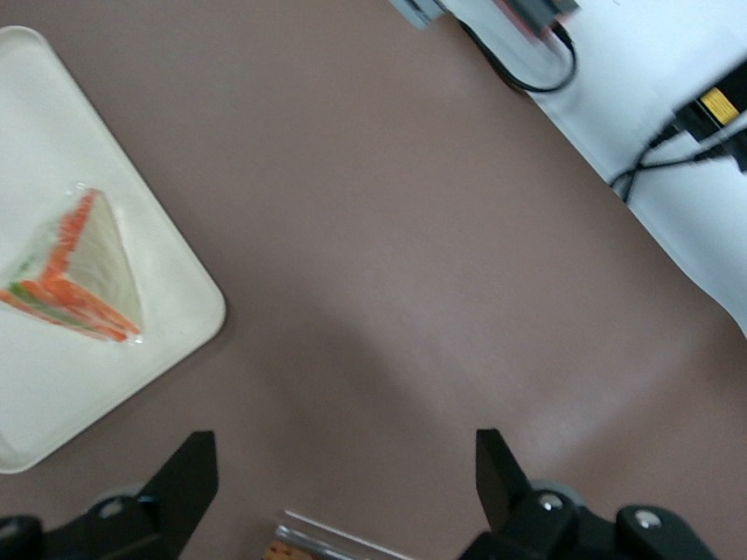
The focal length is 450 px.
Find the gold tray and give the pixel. No gold tray in view, so I can't say.
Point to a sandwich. (77, 274)
